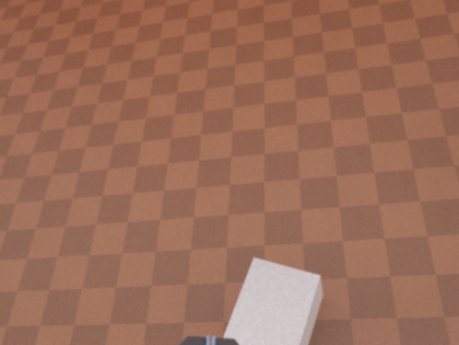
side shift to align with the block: right: 24 mm
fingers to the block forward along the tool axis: 44 mm
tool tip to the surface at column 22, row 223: 175 mm
